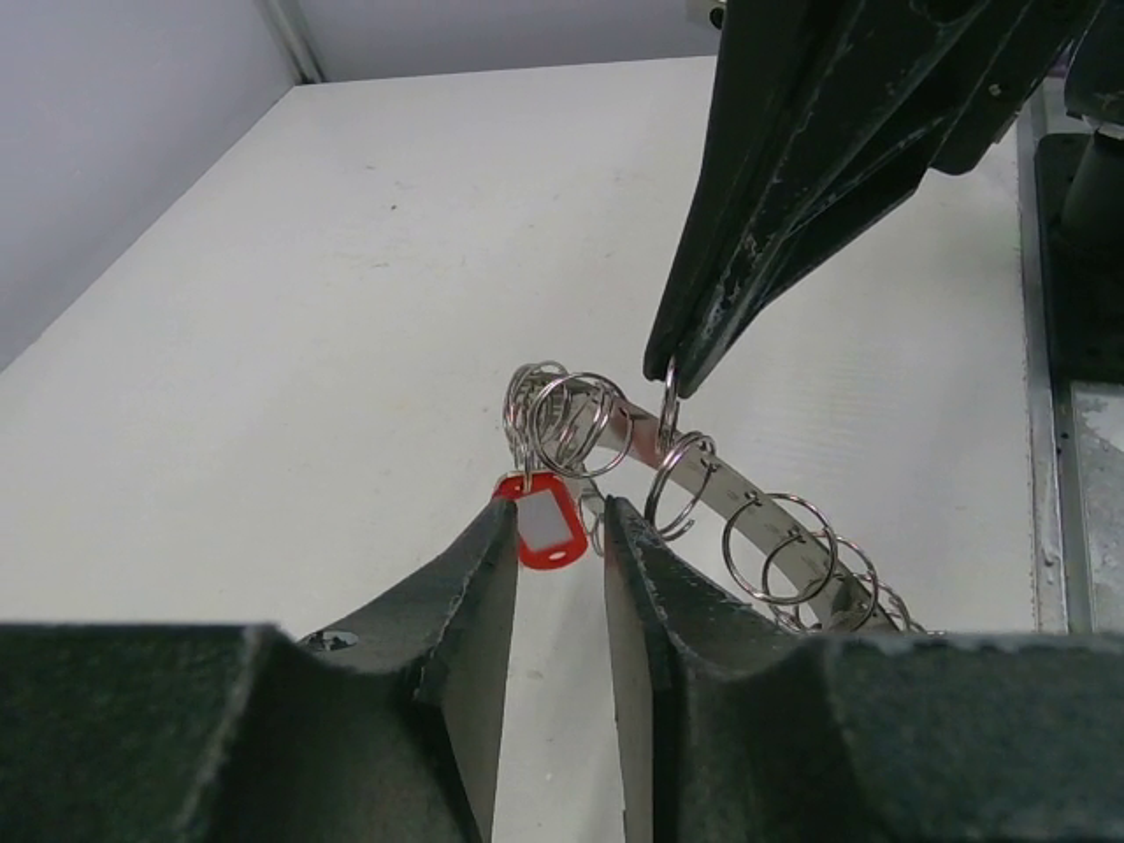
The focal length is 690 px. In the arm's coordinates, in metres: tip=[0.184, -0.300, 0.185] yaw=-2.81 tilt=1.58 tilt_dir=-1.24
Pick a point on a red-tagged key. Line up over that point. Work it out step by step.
Red-tagged key: pixel (552, 534)
Going straight down, the gripper lands at: (577, 546)
Gap right in the image ≈ -0.005 m
Gap up in the image ≈ 0.003 m
Image right, in the arm's axes = (cos(yaw), sin(yaw)) = (cos(-2.81), sin(-2.81)) = (-0.946, -0.326)
Image up, in the arm's axes = (-sin(yaw), cos(yaw)) = (0.326, -0.946)
Move = gap right × image right + gap up × image up = -0.005 × (-0.946, -0.326) + 0.003 × (0.326, -0.946) = (0.006, -0.001) m
Goal = tip + move = (0.184, -0.300) + (0.006, -0.001) = (0.190, -0.301) m
Distance to move = √(0.006² + (-0.001)²) = 0.006 m
Lined up to begin with (within 0.02 m)? 0.006 < 0.02, so yes
